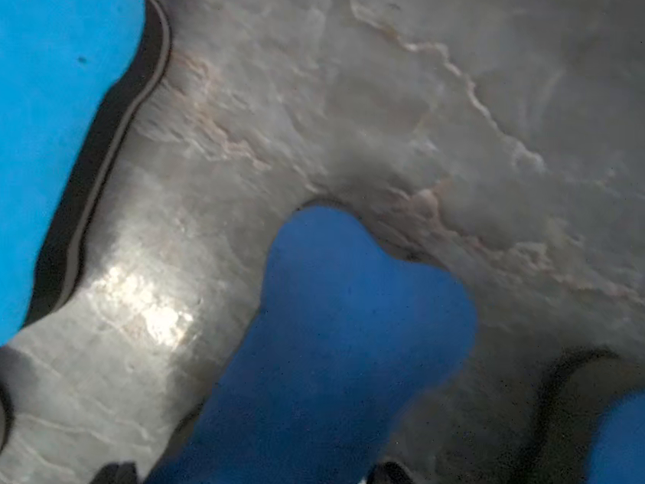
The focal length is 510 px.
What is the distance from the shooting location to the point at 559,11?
0.337 ft

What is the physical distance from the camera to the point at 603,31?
0.341ft

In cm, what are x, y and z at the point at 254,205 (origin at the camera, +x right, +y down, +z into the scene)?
(-1.5, -0.7, 10.7)

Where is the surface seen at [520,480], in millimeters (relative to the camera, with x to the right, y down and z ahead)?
(39, 45, 117)

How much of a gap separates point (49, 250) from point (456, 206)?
0.080m

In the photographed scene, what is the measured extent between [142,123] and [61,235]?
2.8 centimetres

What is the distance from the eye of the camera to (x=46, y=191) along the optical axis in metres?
0.086

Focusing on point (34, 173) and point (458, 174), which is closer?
point (34, 173)

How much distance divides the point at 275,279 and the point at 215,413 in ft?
0.077

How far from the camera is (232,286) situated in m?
0.110

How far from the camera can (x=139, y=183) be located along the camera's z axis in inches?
4.14

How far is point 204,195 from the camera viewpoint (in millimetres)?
106

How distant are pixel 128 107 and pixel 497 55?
2.82 inches

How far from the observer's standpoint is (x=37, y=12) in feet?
0.265

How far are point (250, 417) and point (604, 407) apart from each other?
6.2 cm

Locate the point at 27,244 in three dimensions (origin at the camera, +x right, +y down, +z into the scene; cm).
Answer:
(-5.4, 0.0, 8.7)

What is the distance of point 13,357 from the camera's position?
111mm

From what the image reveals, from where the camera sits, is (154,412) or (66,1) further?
(154,412)

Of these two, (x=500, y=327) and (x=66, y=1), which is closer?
(x=66, y=1)

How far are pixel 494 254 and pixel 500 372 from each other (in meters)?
0.023

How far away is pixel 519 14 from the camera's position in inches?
4.04
